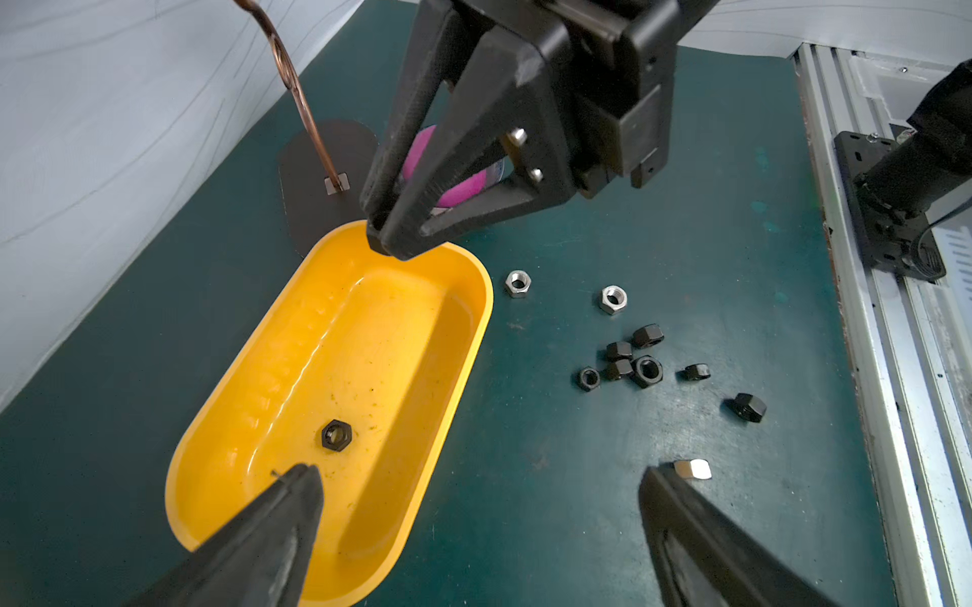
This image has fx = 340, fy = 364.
Work out how far left or right the storage box at column 483, row 310 is from the claw. Measure in centimetres.
right: 0.2 centimetres

Along the approach axis only, how far from the fingertips to the storage box at column 483, row 310 in centimetres?
approx. 17.8 centimetres

